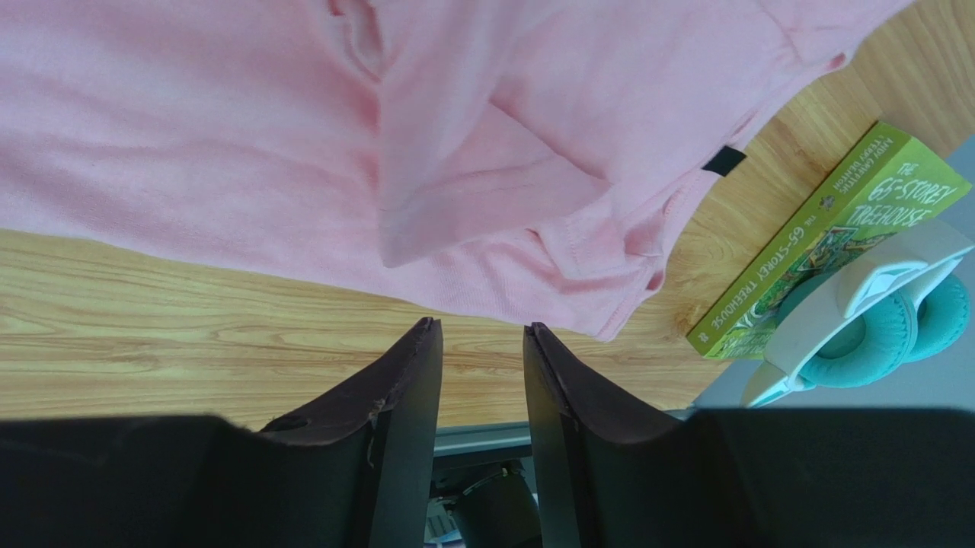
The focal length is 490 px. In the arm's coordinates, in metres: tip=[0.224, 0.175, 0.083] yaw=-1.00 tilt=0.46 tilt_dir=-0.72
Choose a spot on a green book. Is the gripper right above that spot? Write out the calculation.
Green book: at (825, 228)
Going straight down, the gripper lands at: (430, 249)
Gap right in the picture ≈ 0.276 m
Gap up in the picture ≈ -0.090 m (measured parallel to the ground, though from here the point appears above the landing spot)
Picture right, in the arm's axes = (cos(yaw), sin(yaw)) = (cos(-1.00), sin(-1.00)) = (0.540, -0.841)
Picture up, in the arm's axes = (-sin(yaw), cos(yaw)) = (0.841, 0.540)
Move = gap right × picture right + gap up × picture up = 0.276 × (0.540, -0.841) + (-0.090) × (0.841, 0.540) = (0.073, -0.281) m
Goal = tip + move = (0.224, 0.175) + (0.073, -0.281) = (0.297, -0.106) m
Length of the move = √(0.073² + (-0.281)²) = 0.290 m
Lined up (within 0.02 m)? 0.290 ≥ 0.02, so no
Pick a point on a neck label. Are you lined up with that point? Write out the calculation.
Neck label: at (723, 162)
Going straight down, the gripper lands at: (430, 249)
Gap right in the picture ≈ 0.167 m
Gap up in the picture ≈ -0.018 m (measured parallel to the ground, though from here the point appears above the landing spot)
Picture right, in the arm's axes = (cos(yaw), sin(yaw)) = (cos(-1.00), sin(-1.00)) = (0.540, -0.841)
Picture up, in the arm's axes = (-sin(yaw), cos(yaw)) = (0.841, 0.540)
Move = gap right × picture right + gap up × picture up = 0.167 × (0.540, -0.841) + (-0.018) × (0.841, 0.540) = (0.075, -0.150) m
Goal = tip + move = (0.224, 0.175) + (0.075, -0.150) = (0.299, 0.025) m
Length of the move = √(0.075² + (-0.150)²) = 0.168 m
Lined up (within 0.02 m)? 0.168 ≥ 0.02, so no
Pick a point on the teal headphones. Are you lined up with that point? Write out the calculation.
Teal headphones: at (904, 309)
Going straight down, the gripper lands at: (430, 249)
Gap right in the picture ≈ 0.296 m
Gap up in the picture ≈ -0.121 m
Picture right, in the arm's axes = (cos(yaw), sin(yaw)) = (cos(-1.00), sin(-1.00)) = (0.540, -0.841)
Picture up, in the arm's axes = (-sin(yaw), cos(yaw)) = (0.841, 0.540)
Move = gap right × picture right + gap up × picture up = 0.296 × (0.540, -0.841) + (-0.121) × (0.841, 0.540) = (0.058, -0.314) m
Goal = tip + move = (0.224, 0.175) + (0.058, -0.314) = (0.282, -0.139) m
Length of the move = √(0.058² + (-0.314)²) = 0.319 m
Lined up (within 0.02 m)? 0.319 ≥ 0.02, so no
